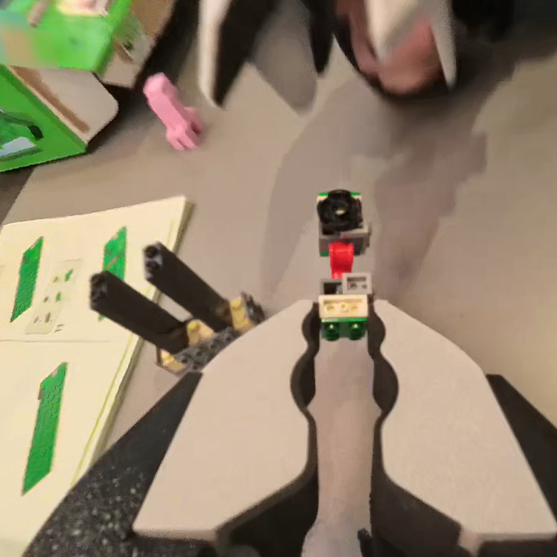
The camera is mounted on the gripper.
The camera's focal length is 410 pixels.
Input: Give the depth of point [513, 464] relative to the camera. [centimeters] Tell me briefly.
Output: The estimated depth of point [513, 464] from the camera is 6.4cm.
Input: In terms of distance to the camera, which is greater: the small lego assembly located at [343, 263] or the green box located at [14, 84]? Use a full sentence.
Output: Of the small lego assembly located at [343, 263] and the green box located at [14, 84], the camera is farther from the green box.
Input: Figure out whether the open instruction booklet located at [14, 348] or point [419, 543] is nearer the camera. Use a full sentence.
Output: Checking point [419, 543] against the open instruction booklet located at [14, 348], the one with less depth is point [419, 543].
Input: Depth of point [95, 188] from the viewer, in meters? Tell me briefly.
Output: From the lens, point [95, 188] is about 0.345m away.
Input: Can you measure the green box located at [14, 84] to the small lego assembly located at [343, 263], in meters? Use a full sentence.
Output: Between the green box located at [14, 84] and the small lego assembly located at [343, 263], the distance is 0.302m.
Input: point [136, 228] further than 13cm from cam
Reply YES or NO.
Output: YES.
